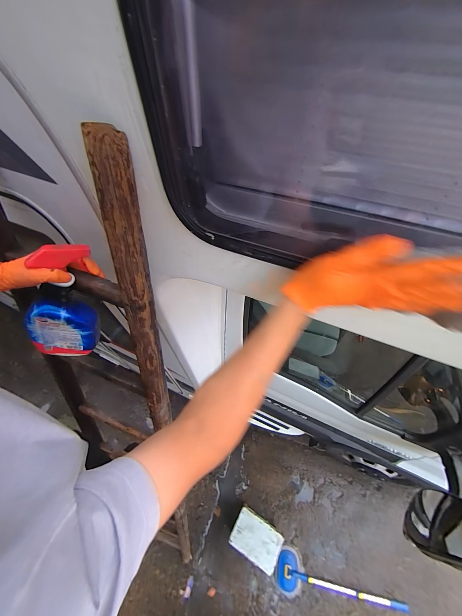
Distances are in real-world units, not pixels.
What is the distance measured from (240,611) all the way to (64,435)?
2.435 m

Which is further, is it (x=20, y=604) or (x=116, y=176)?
(x=116, y=176)

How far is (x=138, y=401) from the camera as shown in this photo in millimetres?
867

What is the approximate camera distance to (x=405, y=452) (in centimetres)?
121.7

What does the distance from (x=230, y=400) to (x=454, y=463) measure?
49.42 inches

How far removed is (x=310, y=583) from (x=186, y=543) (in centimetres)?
101.2

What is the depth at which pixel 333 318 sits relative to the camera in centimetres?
41.2

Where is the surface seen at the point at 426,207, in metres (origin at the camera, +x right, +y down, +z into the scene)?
(0.235, -0.121, 0.278)

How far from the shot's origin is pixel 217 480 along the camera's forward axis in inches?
82.22

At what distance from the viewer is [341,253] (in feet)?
0.838

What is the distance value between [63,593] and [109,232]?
35.3 centimetres

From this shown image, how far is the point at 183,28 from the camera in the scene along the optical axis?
0.569 ft

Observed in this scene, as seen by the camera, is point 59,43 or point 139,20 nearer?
point 139,20

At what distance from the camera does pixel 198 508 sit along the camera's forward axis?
1965 millimetres

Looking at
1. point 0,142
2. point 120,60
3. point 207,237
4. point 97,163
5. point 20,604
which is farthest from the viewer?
point 0,142

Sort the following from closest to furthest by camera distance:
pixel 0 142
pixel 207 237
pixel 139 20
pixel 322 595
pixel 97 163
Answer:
1. pixel 139 20
2. pixel 97 163
3. pixel 207 237
4. pixel 0 142
5. pixel 322 595

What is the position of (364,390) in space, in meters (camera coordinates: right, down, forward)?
(0.904, 0.556, 1.562)

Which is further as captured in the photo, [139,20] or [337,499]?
[337,499]

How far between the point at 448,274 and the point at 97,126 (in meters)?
0.409

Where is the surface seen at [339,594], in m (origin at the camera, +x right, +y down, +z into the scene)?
(0.770, 2.041, 1.643)

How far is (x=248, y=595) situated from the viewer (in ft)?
5.402

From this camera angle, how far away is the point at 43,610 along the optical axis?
0.125 metres

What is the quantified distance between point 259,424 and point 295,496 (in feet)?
2.217
